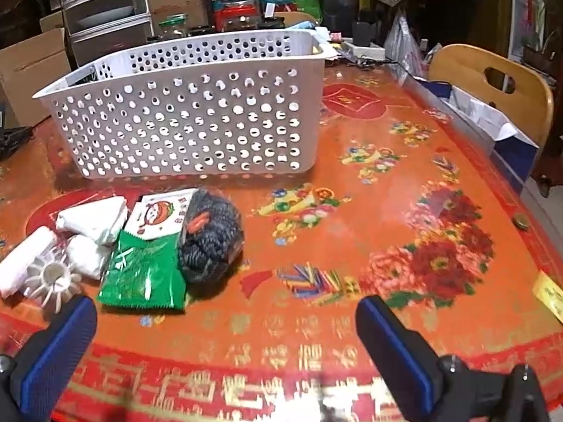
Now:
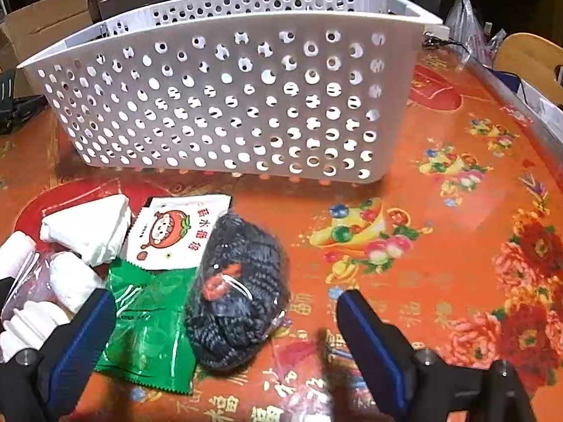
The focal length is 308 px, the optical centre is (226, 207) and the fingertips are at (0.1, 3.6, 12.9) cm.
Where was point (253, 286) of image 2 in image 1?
[218, 222]
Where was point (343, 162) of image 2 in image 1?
[279, 158]
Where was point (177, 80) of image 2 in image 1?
[157, 110]
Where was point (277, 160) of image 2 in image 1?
[232, 161]
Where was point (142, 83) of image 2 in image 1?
[132, 113]
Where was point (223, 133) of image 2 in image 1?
[193, 143]
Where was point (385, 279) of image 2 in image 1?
[315, 231]
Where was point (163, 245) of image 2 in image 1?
[155, 222]
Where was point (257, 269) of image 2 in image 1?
[219, 214]
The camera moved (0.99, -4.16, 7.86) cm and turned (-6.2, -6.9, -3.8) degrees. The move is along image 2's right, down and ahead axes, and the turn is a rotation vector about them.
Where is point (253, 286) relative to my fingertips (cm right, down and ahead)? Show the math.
Match in image 1: (218, 222)
Lens distortion: small
Corrected for the turn = (218, 222) rotated by (6.2, 6.9, 3.8) degrees = (255, 189)
Parallax in y = 189 - 286 = -97 px
Pixels from centre = 189 - 207 = -18 px
Depth = (focal length * move down - pixels from centre * move ahead) / parallax = (308 * (-4.16) - (-18) * 7.86) / (-97) = (-1281.28 - (-141.48)) / (-97) = -1139.8 / (-97) = 11.8 cm
Right of the camera = (x - centre x) * depth / focal length = (253 - 226) * 11.8 / 308 = 1.0 cm
Down from the camera = (y - centre y) * depth / focal length = (286 - 207) * 11.8 / 308 = 3.0 cm
Offset = (right, down, depth) - fingertips = (1.0, 3.0, 11.8) - (0.1, 3.6, 12.9) = (0.9, -0.6, -1.1) cm
Between the fingers? yes
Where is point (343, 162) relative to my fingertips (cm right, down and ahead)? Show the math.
Match in image 1: (279, 158)
Lens distortion: small
Corrected for the turn = (279, 158) rotated by (6.2, 6.9, 3.8) degrees = (324, 126)
Parallax in y = 126 - 162 = -36 px
Pixels from centre = 126 - 207 = -81 px
Depth = (focal length * move down - pixels from centre * move ahead) / parallax = (308 * (-4.16) - (-81) * 7.86) / (-36) = (-1281.28 - (-636.66)) / (-36) = -644.62 / (-36) = 17.9 cm
Right of the camera: about 7.3 cm
Down from the camera: about -2.8 cm
Offset = (right, down, depth) - fingertips = (7.3, -2.8, 17.9) - (0.1, 3.6, 12.9) = (7.2, -6.4, 5.0) cm
Between the fingers? no
